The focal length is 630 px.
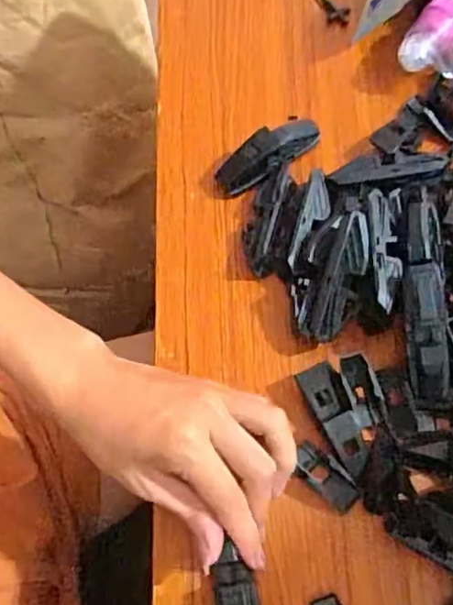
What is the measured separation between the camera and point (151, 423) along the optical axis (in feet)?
0.962

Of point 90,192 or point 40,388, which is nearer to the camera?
point 40,388

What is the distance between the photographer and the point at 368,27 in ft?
1.407

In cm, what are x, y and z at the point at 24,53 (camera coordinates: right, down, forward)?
(-20.3, -25.1, 66.2)

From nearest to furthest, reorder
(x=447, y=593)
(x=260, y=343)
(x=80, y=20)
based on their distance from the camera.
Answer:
(x=447, y=593), (x=260, y=343), (x=80, y=20)

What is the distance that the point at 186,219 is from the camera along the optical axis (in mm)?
399

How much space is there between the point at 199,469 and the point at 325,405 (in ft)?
0.269

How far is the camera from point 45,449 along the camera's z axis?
0.515 meters

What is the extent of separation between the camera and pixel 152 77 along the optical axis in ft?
2.453

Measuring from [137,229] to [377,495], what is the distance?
591 millimetres

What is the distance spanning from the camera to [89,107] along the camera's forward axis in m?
0.717

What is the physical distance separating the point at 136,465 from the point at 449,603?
6.66 inches

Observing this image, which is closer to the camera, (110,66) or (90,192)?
(110,66)

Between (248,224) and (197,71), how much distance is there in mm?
146

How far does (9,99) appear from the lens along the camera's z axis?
709 mm

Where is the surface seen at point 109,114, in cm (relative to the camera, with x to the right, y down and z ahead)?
(-13.1, -21.2, 73.1)

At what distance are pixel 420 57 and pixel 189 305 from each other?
0.708 ft

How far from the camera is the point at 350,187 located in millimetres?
377

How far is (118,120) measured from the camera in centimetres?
74.3

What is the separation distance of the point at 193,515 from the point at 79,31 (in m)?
0.533

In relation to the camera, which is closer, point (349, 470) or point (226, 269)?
point (349, 470)

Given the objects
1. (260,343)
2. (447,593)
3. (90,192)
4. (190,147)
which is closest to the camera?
(447,593)

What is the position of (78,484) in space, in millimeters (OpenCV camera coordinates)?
(-119, 147, 509)
